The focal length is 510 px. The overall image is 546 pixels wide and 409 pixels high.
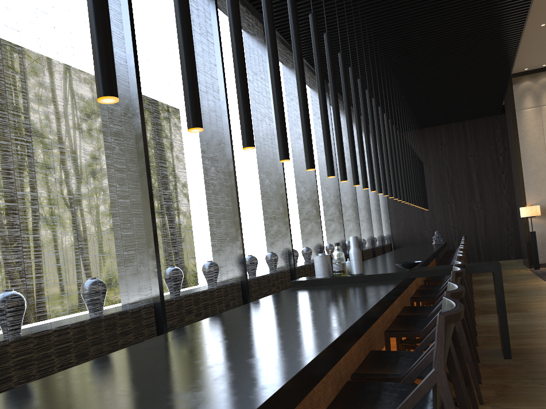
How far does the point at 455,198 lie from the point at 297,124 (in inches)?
326

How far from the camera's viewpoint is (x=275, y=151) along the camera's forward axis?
652 cm

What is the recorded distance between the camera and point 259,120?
6.11 metres

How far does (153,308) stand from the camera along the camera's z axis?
11.8 ft

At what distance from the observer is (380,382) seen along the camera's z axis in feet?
6.96

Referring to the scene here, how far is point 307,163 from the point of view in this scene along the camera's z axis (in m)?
3.39

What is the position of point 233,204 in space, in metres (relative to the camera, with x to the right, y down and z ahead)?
(-0.39, 0.00, 5.05)

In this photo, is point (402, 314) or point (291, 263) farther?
point (291, 263)

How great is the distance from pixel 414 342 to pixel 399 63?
6.22 meters

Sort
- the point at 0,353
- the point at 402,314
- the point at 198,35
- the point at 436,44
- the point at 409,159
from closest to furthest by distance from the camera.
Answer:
the point at 0,353 < the point at 402,314 < the point at 198,35 < the point at 436,44 < the point at 409,159

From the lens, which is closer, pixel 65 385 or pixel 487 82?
pixel 65 385

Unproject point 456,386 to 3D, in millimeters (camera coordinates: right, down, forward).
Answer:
(739, 735, 2008)

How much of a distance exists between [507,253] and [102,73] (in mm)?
14115

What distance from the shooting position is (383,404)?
74.7 inches

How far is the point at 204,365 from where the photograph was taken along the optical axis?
1.81 meters

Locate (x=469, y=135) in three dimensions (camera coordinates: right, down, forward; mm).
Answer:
(5416, -1884, 14182)

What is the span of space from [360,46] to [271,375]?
23.3 feet

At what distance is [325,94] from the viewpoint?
3955 millimetres

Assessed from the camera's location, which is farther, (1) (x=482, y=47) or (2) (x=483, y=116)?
(2) (x=483, y=116)

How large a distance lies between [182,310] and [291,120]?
4.01m

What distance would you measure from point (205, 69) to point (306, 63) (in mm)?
3422

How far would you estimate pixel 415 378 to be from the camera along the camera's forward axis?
2073 mm

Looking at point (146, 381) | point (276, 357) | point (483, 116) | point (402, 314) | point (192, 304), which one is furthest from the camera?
point (483, 116)
